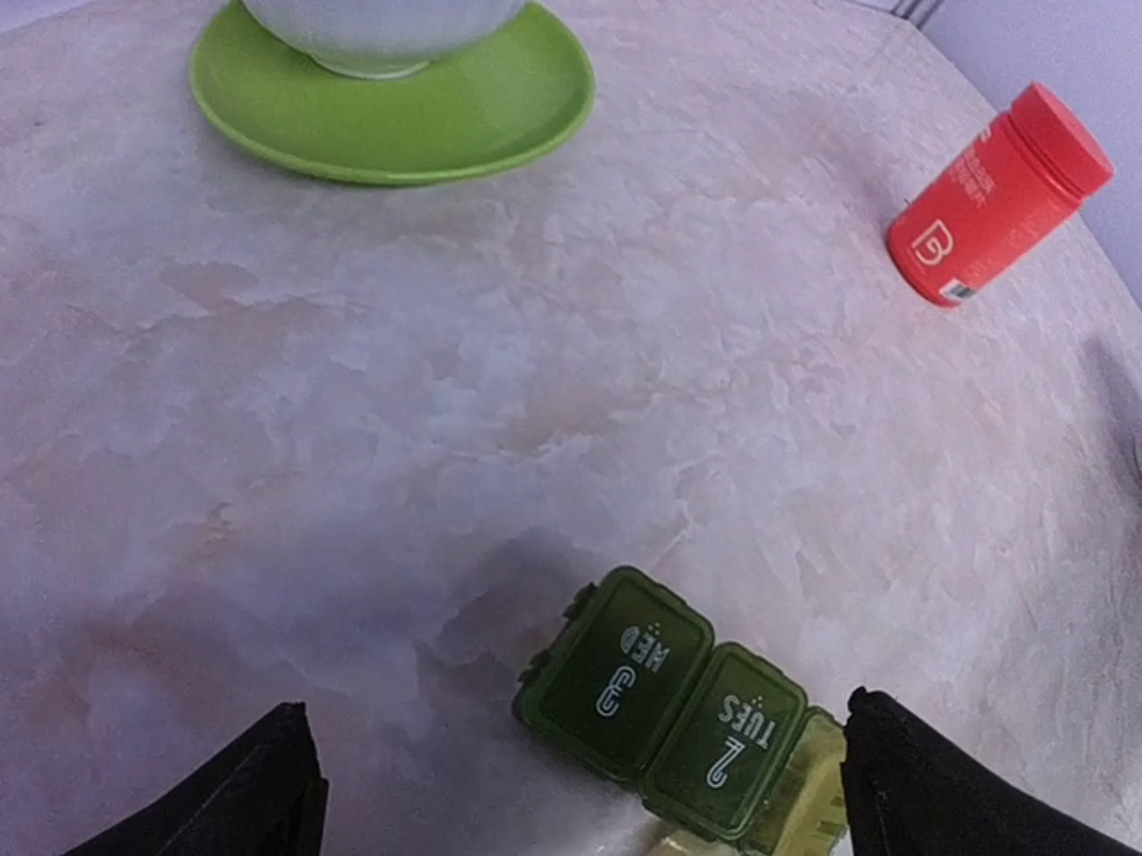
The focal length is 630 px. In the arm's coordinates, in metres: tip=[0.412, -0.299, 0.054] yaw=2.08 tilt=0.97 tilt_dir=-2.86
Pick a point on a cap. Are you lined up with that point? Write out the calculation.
Cap: at (1044, 120)
Going straight down, the gripper lands at: (545, 738)
Error right in the image ≈ 0.171 m
Error up in the image ≈ 0.184 m
Image right, in the arm's axes = (cos(yaw), sin(yaw)) = (cos(2.08), sin(2.08)) = (-0.487, 0.873)
Image up, in the arm's axes = (-sin(yaw), cos(yaw)) = (-0.873, -0.487)
Move = error right × image right + error up × image up = 0.171 × (-0.487, 0.873) + 0.184 × (-0.873, -0.487) = (-0.244, 0.060) m
Target = tip + move = (0.412, -0.299) + (-0.244, 0.060) = (0.168, -0.239) m
Length of the move = √((-0.244)² + 0.060²) = 0.251 m
Lined up (within 0.02 m)? 0.251 ≥ 0.02, so no
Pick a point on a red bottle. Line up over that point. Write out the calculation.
Red bottle: at (1037, 164)
Going straight down, the gripper lands at: (545, 738)
Error right in the image ≈ 0.175 m
Error up in the image ≈ 0.175 m
Image right, in the arm's axes = (cos(yaw), sin(yaw)) = (cos(2.08), sin(2.08)) = (-0.487, 0.873)
Image up, in the arm's axes = (-sin(yaw), cos(yaw)) = (-0.873, -0.487)
Move = error right × image right + error up × image up = 0.175 × (-0.487, 0.873) + 0.175 × (-0.873, -0.487) = (-0.238, 0.068) m
Target = tip + move = (0.412, -0.299) + (-0.238, 0.068) = (0.174, -0.231) m
Length of the move = √((-0.238)² + 0.068²) = 0.248 m
Lined up to begin with (within 0.02 m)? 0.248 ≥ 0.02, so no
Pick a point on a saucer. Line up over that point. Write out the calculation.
Saucer: at (489, 107)
Going straight down, the gripper lands at: (545, 738)
Error right in the image ≈ -0.020 m
Error up in the image ≈ 0.202 m
Image right, in the arm's axes = (cos(yaw), sin(yaw)) = (cos(2.08), sin(2.08)) = (-0.487, 0.873)
Image up, in the arm's axes = (-sin(yaw), cos(yaw)) = (-0.873, -0.487)
Move = error right × image right + error up × image up = -0.020 × (-0.487, 0.873) + 0.202 × (-0.873, -0.487) = (-0.167, -0.116) m
Target = tip + move = (0.412, -0.299) + (-0.167, -0.116) = (0.245, -0.415) m
Length of the move = √((-0.167)² + (-0.116)²) = 0.203 m
Lined up to begin with (within 0.02 m)? 0.203 ≥ 0.02, so no
